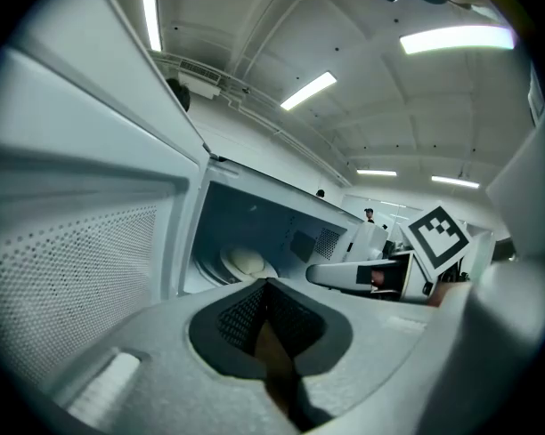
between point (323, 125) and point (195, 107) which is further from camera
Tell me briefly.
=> Point (323, 125).
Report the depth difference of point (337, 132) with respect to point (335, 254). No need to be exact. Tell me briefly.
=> Point (337, 132) is farther by 3.2 m.
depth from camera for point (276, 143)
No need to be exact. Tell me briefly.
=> Around 3.5 m.
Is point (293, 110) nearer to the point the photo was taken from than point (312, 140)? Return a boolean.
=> True
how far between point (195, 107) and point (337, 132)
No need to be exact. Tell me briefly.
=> I'd say 4.0 m.
